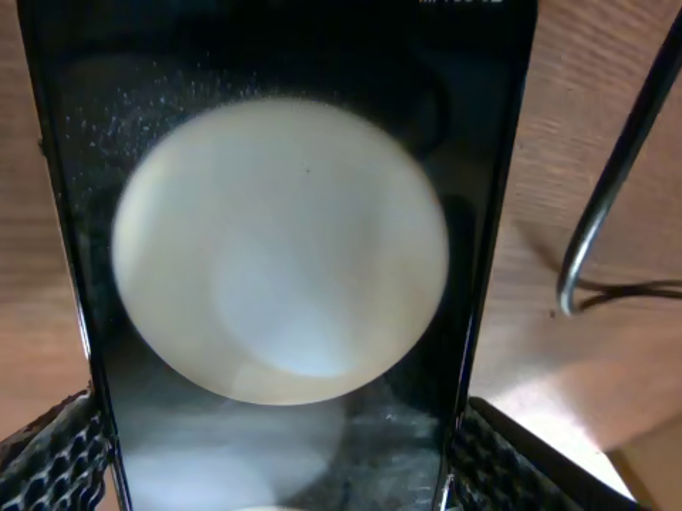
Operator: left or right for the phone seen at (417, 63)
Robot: right
